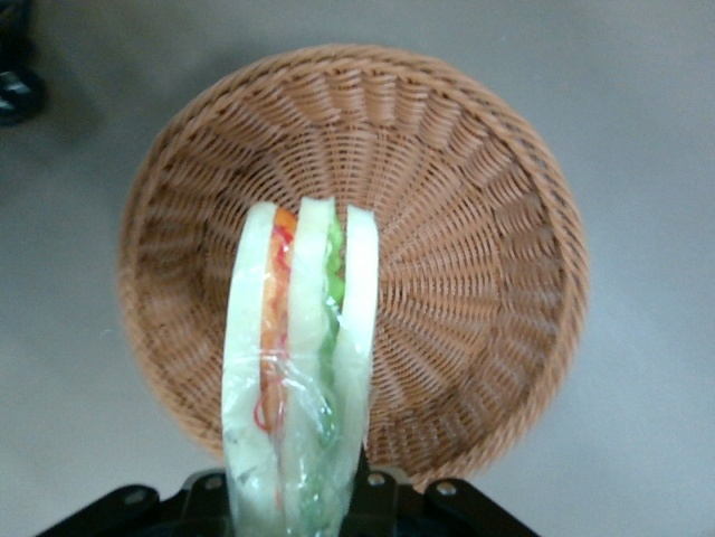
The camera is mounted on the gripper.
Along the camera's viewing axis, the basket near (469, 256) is 297 mm out.
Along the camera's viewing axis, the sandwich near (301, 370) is 120 mm out.
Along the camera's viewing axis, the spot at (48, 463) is 373 mm out.
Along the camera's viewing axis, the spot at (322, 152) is 290 mm out.
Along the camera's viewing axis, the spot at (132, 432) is 362 mm out.
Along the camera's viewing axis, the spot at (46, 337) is 347 mm out.
